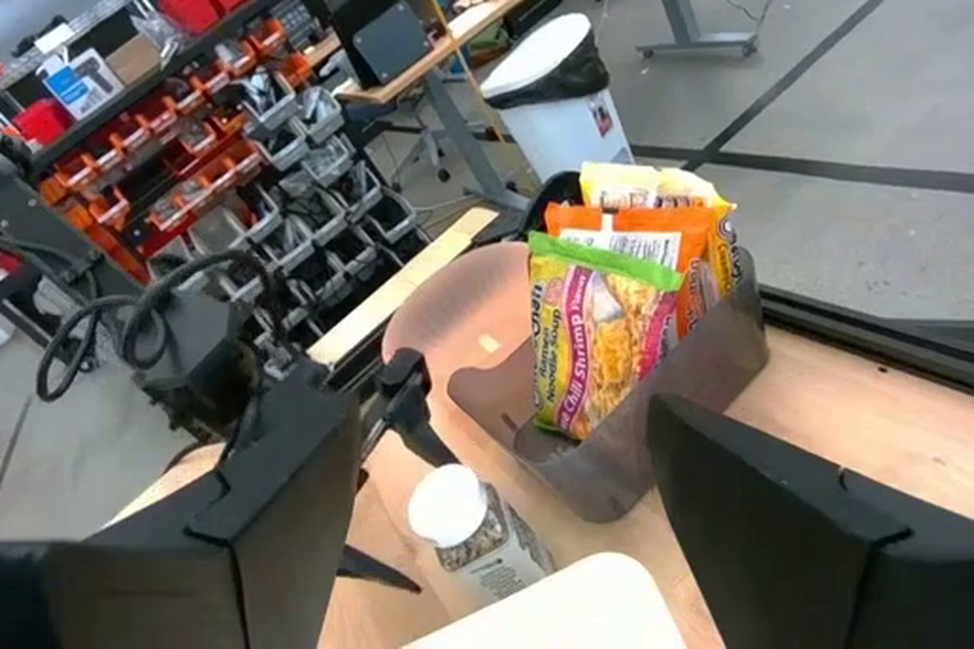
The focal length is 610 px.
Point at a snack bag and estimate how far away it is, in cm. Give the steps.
Location: (601, 291)
Opposite edges: (562, 430), (608, 251)
Size in pixels = √((608 − 562)² + (430 − 251)²) = 185 px
Physical size ≈ 12.6 cm
Depth = focal length × physical size / size in pixels = 610 × 12.6 / 185 = 41.5 cm
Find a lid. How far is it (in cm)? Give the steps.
Location: (555, 38)
Opposite edges: (483, 94), (587, 19)
Size in pixels = √((587 − 483)² + (94 − 19)²) = 128 px
Physical size ≈ 44.3 cm
Depth = focal length × physical size / size in pixels = 610 × 44.3 / 128 = 211.1 cm
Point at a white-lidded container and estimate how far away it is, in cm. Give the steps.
Location: (491, 553)
Opposite edges: (443, 564), (509, 505)
Size in pixels = √((509 − 443)² + (564 − 505)²) = 89 px
Physical size ≈ 4.8 cm
Depth = focal length × physical size / size in pixels = 610 × 4.8 / 89 = 32.9 cm
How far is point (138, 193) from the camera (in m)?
2.026
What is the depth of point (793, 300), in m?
0.418
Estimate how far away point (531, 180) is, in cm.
272.5
